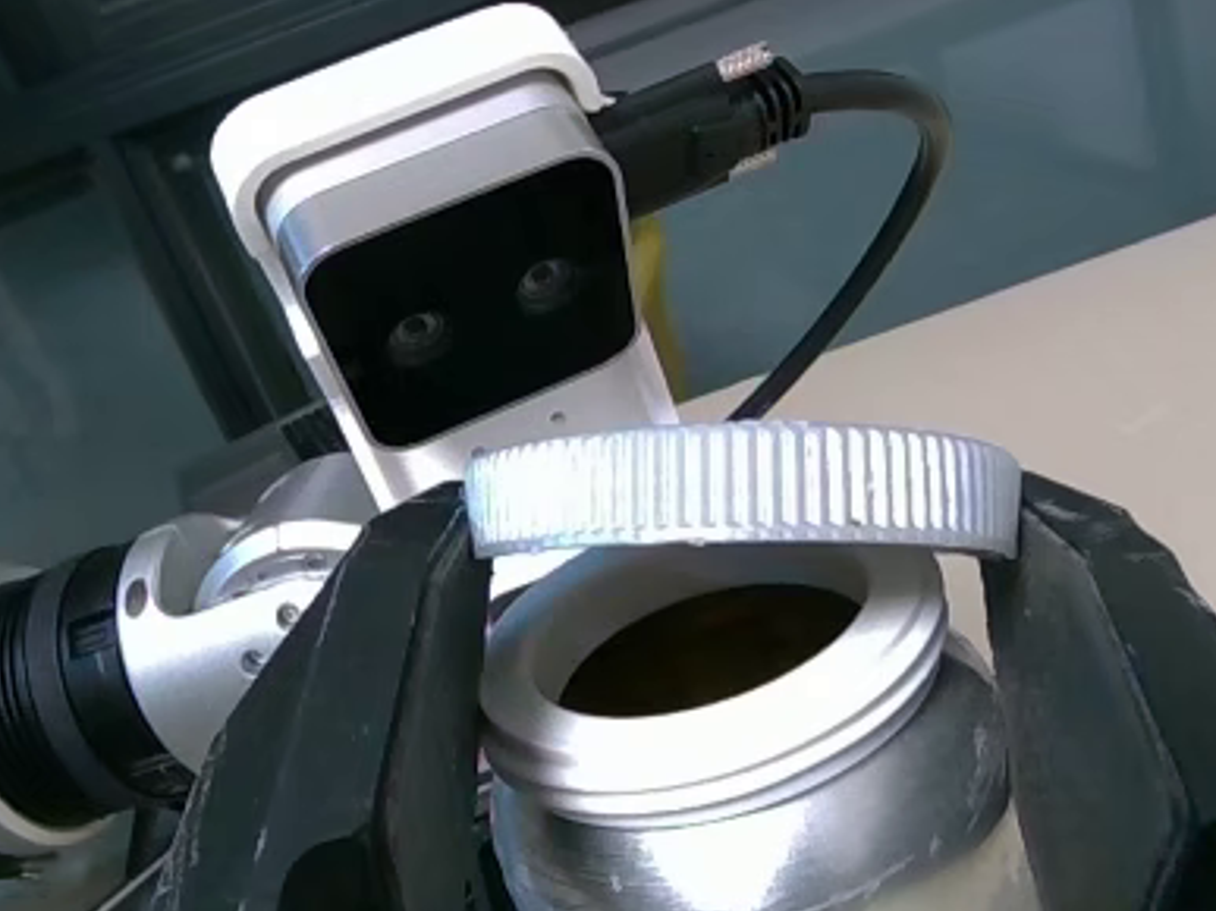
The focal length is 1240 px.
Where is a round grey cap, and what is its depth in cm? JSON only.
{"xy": [743, 488], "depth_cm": 11.5}
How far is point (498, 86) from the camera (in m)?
0.170
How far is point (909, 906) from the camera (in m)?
0.115
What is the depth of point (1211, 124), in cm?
116.0
